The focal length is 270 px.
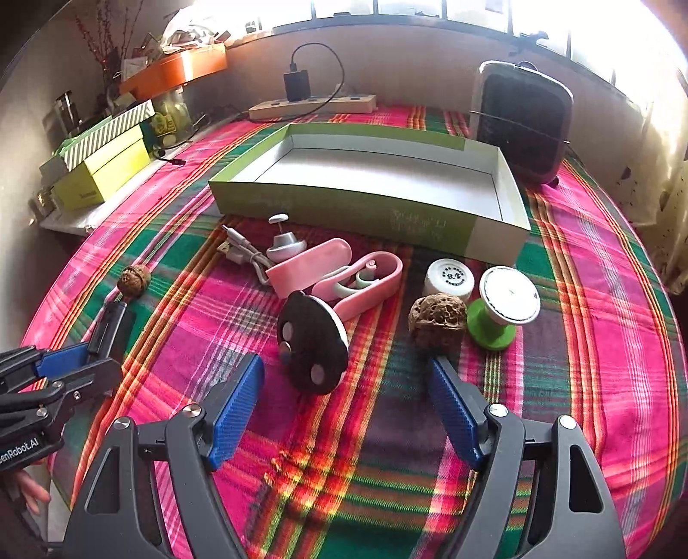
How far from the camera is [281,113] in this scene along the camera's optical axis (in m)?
0.428

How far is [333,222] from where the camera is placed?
0.182 m

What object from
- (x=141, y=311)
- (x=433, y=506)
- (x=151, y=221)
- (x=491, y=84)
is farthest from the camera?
(x=151, y=221)

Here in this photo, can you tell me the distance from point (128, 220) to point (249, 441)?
307mm

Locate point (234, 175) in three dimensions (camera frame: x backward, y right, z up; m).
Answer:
(-0.215, -0.099, 0.104)

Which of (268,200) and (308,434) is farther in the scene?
(268,200)

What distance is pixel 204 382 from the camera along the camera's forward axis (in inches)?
4.75

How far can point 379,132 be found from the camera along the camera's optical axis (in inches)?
9.63

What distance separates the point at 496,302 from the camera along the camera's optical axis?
0.104 m

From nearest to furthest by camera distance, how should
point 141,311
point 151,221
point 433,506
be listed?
point 433,506 → point 141,311 → point 151,221

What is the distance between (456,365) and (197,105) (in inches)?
27.01

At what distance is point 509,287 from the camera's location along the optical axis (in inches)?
4.27

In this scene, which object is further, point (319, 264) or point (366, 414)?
point (319, 264)

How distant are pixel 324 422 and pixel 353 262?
0.097m

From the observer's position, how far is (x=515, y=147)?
0.685 feet

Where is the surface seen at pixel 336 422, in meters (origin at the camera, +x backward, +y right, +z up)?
(-0.107, -0.002, -0.059)

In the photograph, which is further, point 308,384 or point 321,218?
point 321,218

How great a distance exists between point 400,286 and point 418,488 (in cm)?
10.9

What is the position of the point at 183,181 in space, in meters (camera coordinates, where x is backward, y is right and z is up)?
(-0.284, -0.210, 0.141)

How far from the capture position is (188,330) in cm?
14.1

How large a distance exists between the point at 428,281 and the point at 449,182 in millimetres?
142

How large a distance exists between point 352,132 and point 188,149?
32.9 centimetres

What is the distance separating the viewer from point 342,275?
13.7 cm
